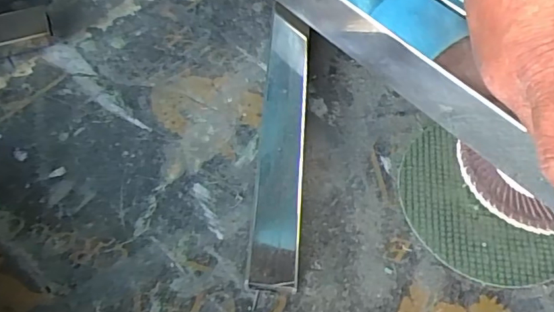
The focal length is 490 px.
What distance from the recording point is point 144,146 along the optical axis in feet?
0.963

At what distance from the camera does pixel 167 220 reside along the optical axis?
0.271m

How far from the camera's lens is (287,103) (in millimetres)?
294

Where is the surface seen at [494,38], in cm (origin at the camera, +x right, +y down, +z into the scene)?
(8.9, -4.8, 20.1)

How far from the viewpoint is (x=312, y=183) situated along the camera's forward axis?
0.932 ft

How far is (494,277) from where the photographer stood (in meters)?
0.259

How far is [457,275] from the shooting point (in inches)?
10.25

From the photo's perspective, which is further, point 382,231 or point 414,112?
point 414,112

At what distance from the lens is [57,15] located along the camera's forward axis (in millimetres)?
338

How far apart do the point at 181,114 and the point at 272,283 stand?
12.2cm

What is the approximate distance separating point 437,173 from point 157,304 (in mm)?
172

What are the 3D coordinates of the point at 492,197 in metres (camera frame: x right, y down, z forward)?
(0.120, 0.023, 0.275)

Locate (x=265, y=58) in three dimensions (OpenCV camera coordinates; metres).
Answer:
(-0.008, -0.065, 0.330)

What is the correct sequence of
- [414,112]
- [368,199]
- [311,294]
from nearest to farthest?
[311,294] < [368,199] < [414,112]

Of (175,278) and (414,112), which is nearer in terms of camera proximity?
(175,278)

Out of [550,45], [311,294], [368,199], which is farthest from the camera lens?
[368,199]

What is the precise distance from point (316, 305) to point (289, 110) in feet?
0.364

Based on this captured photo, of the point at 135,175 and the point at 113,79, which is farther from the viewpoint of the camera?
the point at 113,79

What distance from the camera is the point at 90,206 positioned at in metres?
0.273

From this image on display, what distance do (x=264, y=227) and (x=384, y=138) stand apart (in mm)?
98

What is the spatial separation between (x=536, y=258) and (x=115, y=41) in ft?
0.944

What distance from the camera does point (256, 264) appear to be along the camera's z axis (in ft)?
0.808

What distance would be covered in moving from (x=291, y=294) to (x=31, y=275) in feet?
0.433
